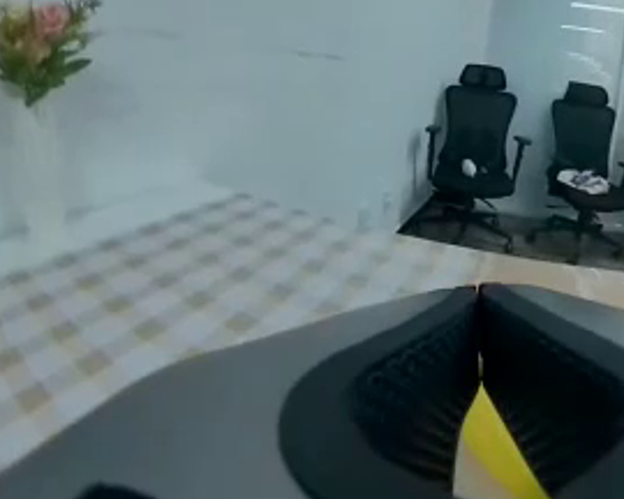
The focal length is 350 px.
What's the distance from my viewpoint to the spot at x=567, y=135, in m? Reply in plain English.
I'd say 1.79 metres.

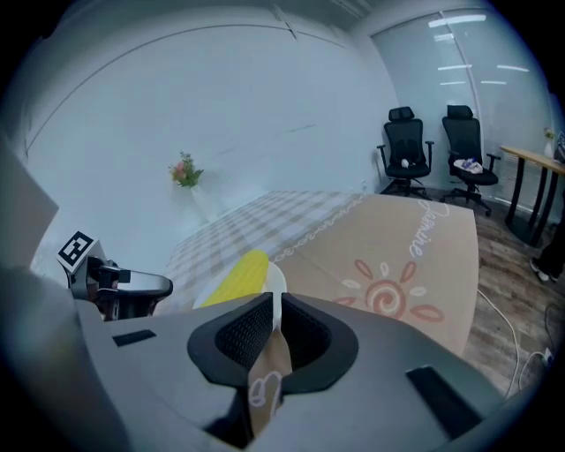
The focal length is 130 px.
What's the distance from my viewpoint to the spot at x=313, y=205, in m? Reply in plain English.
I'd say 0.37 metres.

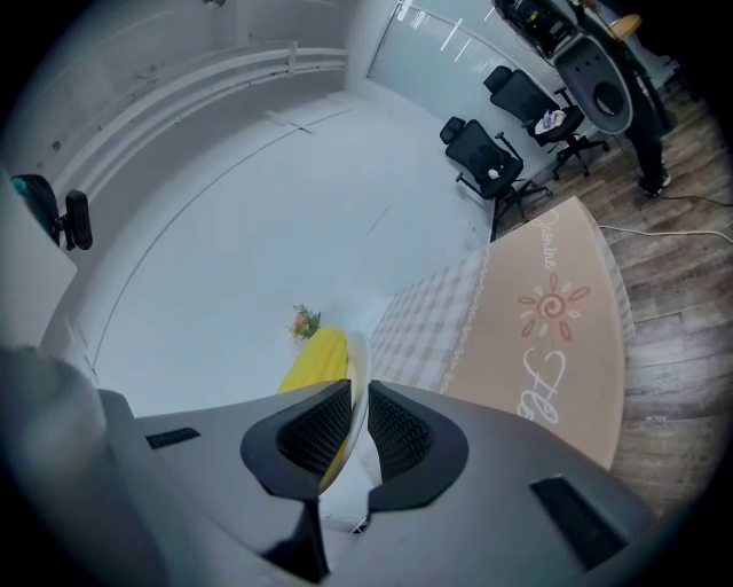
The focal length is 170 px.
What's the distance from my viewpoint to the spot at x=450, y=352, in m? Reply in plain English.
I'd say 0.29 metres.

